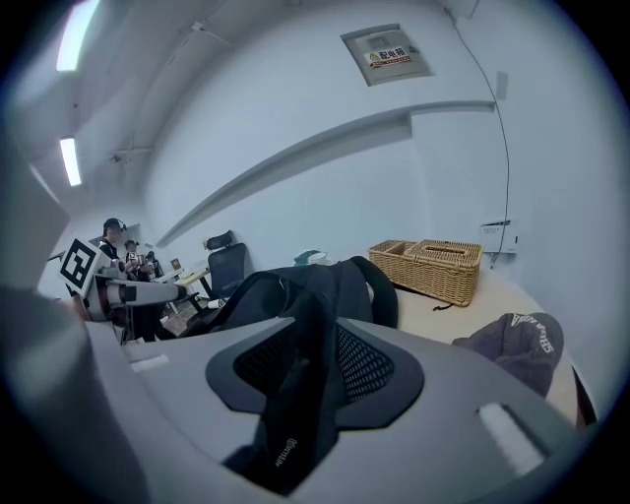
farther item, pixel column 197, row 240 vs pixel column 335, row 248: Pixel column 197, row 240.
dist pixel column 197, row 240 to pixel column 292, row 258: 164.8 cm.
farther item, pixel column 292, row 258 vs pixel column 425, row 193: Pixel column 292, row 258.
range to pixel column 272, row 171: 114.2 cm.
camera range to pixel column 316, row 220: 115.6 cm.
